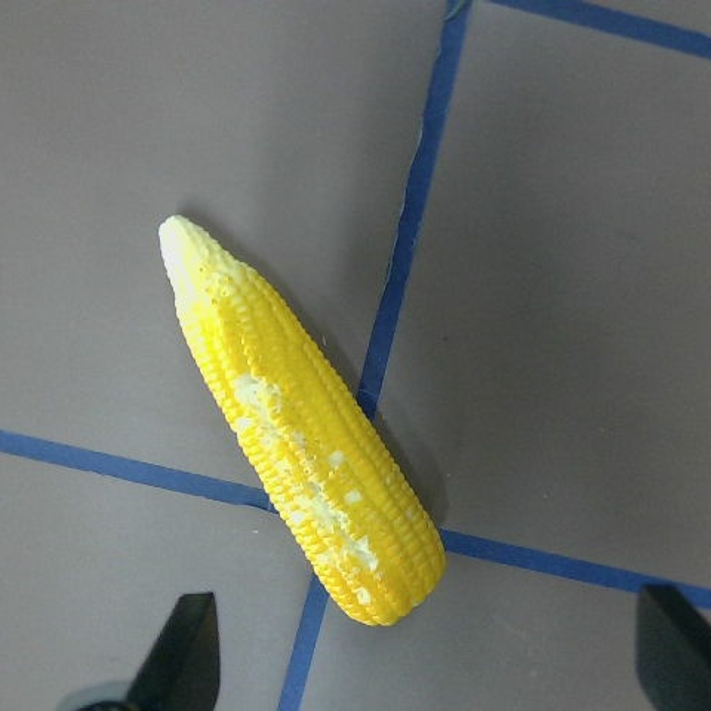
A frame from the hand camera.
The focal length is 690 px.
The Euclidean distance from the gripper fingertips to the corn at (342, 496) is 113mm.
